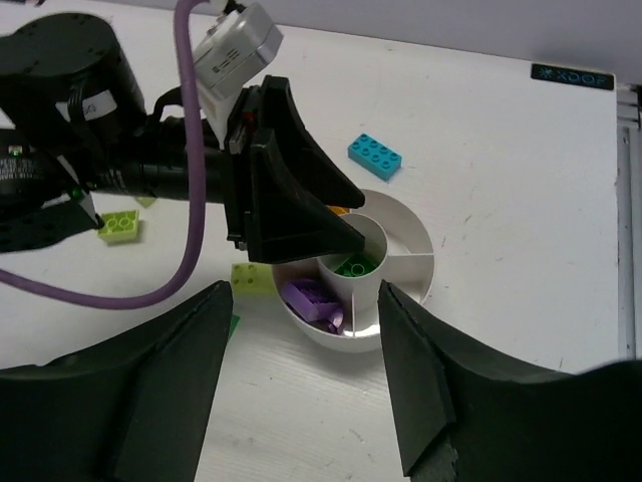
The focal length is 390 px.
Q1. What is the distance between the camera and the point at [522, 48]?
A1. 56.2 cm

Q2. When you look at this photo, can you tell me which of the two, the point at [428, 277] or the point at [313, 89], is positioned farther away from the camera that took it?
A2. the point at [313, 89]

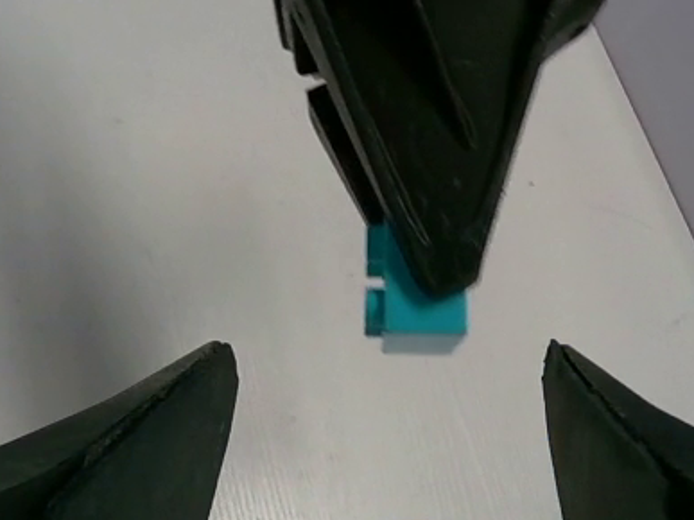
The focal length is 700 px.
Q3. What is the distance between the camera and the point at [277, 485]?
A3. 41.3 cm

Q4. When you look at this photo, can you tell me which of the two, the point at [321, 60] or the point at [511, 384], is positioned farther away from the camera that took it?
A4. the point at [511, 384]

